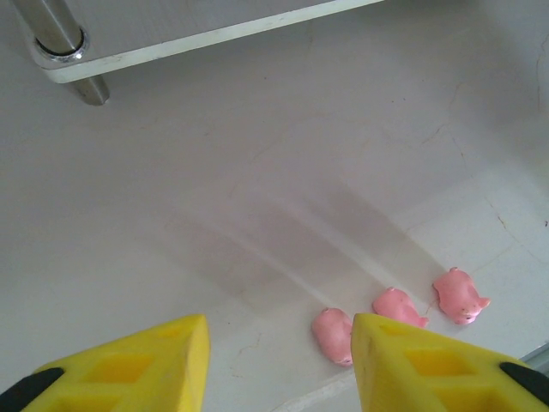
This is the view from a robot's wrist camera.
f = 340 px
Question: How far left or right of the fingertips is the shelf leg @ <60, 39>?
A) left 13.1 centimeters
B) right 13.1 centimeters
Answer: A

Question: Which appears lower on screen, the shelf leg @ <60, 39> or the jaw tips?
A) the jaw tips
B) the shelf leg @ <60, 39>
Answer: A

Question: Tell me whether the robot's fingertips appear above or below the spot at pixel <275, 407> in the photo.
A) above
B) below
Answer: A

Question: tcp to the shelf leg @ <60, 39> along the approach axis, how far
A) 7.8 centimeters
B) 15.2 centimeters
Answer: B

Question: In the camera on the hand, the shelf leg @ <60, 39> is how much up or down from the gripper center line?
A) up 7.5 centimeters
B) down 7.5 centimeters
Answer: A

